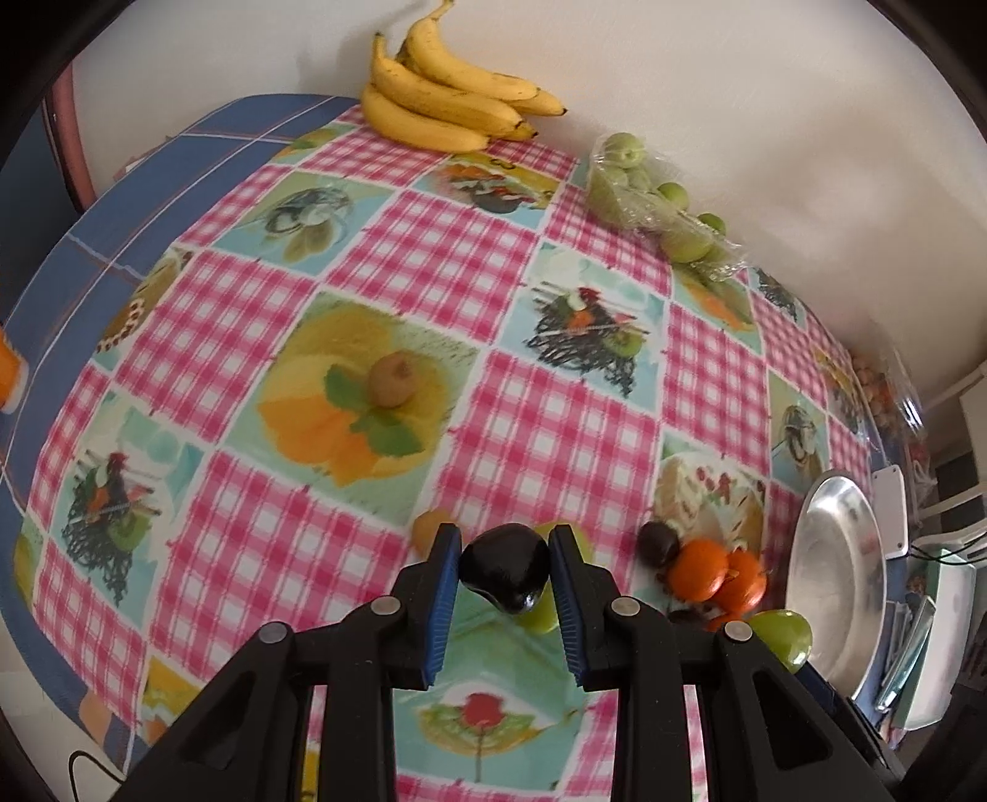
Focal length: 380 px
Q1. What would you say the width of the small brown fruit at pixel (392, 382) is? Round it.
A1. The breadth of the small brown fruit at pixel (392, 382) is about 1 in.

